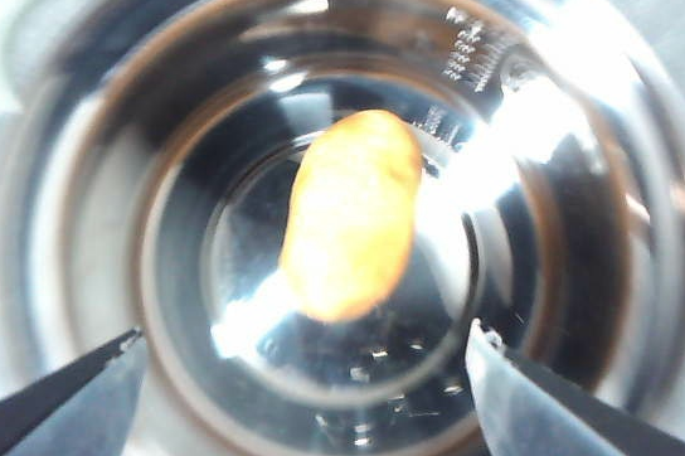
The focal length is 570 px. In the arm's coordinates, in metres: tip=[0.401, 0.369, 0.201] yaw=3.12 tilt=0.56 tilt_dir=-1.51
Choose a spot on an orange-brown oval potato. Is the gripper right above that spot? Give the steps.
Orange-brown oval potato: pixel (350, 213)
Where the gripper would land: (328, 342)
Error right in the image ~ 0.009 m
Error up in the image ~ 0.045 m
Image right, in the arm's axes = (cos(yaw), sin(yaw)) = (cos(3.12), sin(3.12)) = (-1.000, 0.022)
Image up, in the arm's axes = (-sin(yaw), cos(yaw)) = (-0.022, -1.000)
Move = error right * image right + error up * image up = 0.009 * (-1.000, 0.022) + 0.045 * (-0.022, -1.000) = (-0.010, -0.045) m
New position = tip + move = (0.401, 0.369) + (-0.010, -0.045) = (0.391, 0.324) m
Distance to move = sqrt((-0.010)**2 + (-0.045)**2) = 0.046 m
Lined up (within 0.02 m)? 0.046 >= 0.02, so no
